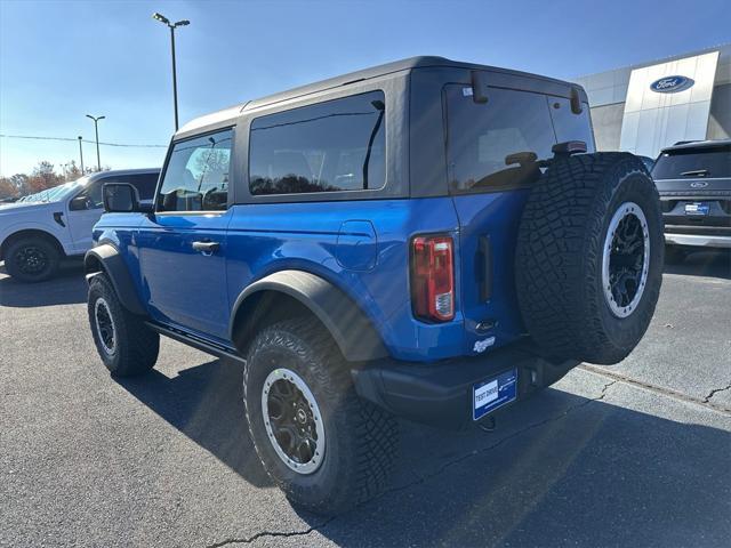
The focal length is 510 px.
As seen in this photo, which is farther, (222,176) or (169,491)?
(222,176)

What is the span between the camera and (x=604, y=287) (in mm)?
2113

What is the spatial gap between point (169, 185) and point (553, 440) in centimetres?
306

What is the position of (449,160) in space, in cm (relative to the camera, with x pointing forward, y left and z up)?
(209, -34, 47)

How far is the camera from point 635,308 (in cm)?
239

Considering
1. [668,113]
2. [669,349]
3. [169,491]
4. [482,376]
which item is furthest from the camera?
[668,113]

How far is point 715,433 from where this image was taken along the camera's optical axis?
2969 millimetres

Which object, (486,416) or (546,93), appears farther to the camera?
(546,93)

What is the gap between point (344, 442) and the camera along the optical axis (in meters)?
2.17

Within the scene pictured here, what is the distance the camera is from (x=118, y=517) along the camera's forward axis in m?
2.40

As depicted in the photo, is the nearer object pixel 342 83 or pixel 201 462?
pixel 342 83

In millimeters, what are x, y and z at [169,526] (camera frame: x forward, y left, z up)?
(2328, 896, -1157)

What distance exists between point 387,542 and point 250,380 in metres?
0.99

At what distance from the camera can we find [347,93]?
231 cm

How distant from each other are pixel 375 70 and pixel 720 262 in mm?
8355

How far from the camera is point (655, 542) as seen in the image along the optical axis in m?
2.11

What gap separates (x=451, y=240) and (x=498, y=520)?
1309 millimetres

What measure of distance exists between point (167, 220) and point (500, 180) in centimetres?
223

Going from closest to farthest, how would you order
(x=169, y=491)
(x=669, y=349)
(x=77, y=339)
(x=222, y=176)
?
(x=169, y=491), (x=222, y=176), (x=669, y=349), (x=77, y=339)

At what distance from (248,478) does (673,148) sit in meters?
7.42

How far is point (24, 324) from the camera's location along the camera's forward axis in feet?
20.1

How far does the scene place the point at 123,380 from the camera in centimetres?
418

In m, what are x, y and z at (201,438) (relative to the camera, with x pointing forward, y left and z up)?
(3.14, 1.01, -1.02)
